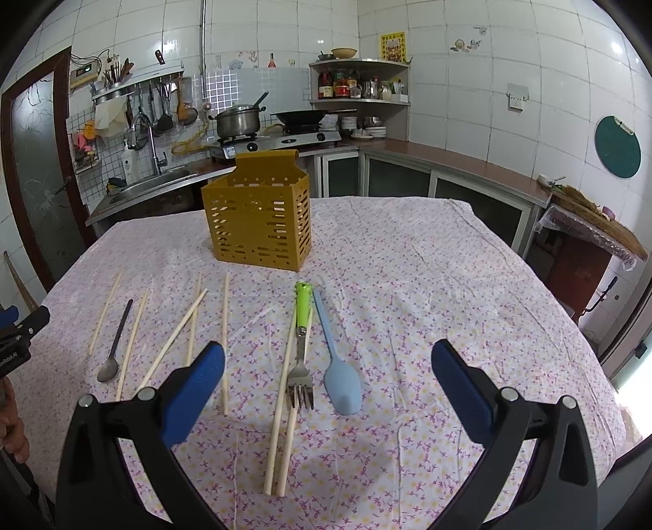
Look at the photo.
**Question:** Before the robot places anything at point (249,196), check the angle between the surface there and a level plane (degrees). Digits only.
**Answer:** 89

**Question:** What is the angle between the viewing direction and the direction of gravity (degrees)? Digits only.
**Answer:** 55

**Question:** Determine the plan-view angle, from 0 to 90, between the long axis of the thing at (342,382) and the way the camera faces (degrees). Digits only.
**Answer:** 18

